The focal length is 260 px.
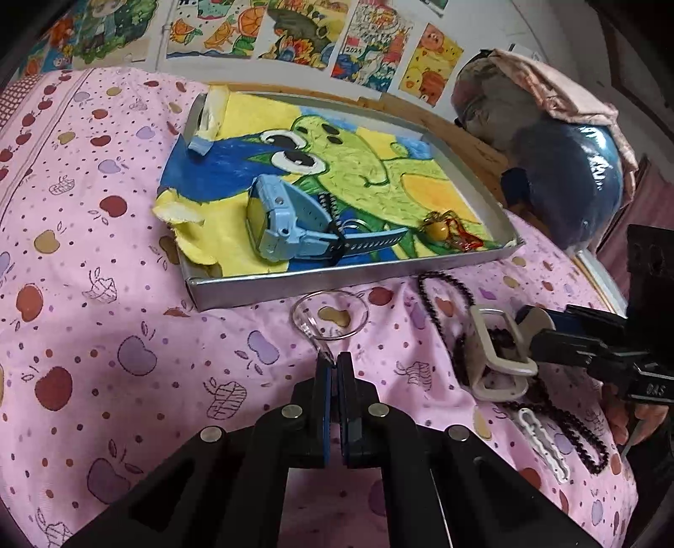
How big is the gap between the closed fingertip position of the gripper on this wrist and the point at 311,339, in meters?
0.017

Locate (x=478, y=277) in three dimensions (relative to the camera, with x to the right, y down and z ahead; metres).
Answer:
(0.132, -0.015, 0.209)

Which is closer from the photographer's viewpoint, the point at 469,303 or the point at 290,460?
the point at 290,460

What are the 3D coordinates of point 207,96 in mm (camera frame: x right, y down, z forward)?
(-131, -206, 189)

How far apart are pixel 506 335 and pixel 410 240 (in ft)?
0.392

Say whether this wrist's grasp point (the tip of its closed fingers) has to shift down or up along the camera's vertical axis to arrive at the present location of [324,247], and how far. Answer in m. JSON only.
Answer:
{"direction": "up", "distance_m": 0.063}

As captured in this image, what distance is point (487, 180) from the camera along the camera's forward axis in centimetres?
52.6

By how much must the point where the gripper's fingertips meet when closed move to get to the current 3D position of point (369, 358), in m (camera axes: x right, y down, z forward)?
(0.020, 0.000, 0.005)

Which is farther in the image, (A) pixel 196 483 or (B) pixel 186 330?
(B) pixel 186 330

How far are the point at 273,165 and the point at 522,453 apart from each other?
281 mm

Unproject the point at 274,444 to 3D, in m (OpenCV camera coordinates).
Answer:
(-0.017, 0.044, 0.065)

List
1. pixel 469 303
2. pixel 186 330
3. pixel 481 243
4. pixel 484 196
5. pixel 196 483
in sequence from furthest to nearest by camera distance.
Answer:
1. pixel 484 196
2. pixel 481 243
3. pixel 469 303
4. pixel 186 330
5. pixel 196 483

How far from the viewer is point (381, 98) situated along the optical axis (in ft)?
2.448

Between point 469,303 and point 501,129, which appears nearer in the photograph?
point 469,303

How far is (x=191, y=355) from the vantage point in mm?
103

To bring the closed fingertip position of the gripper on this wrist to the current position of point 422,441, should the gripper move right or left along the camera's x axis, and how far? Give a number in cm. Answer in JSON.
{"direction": "right", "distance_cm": 2.6}

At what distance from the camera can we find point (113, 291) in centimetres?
9.5

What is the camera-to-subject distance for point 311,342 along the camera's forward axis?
137 mm

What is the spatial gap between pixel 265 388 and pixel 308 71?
911 mm

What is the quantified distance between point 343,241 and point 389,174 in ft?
0.548

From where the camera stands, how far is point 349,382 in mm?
96

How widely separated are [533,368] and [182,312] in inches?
7.46

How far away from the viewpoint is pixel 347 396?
8.8 cm

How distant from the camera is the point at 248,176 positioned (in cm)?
19.6

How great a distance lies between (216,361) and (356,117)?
346 mm

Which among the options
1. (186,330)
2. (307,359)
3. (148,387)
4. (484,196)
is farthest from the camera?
(484,196)

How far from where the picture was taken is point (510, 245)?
0.232 metres
